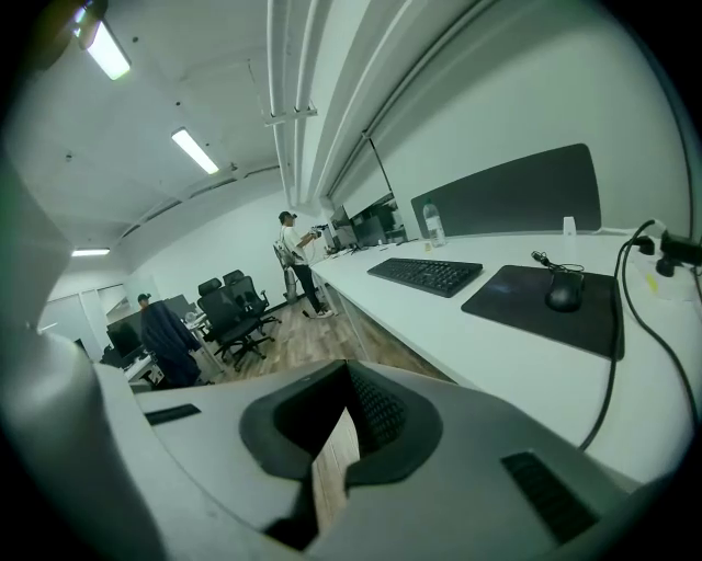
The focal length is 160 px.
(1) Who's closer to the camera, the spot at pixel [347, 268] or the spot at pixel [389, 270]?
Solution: The spot at pixel [389, 270], by the look of it.
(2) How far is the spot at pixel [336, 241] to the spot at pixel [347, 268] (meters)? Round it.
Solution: Just about 1.5 metres.
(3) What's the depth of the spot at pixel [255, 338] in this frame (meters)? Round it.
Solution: I'd say 2.5 metres.
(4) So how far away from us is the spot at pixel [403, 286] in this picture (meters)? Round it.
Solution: Around 0.4 metres.
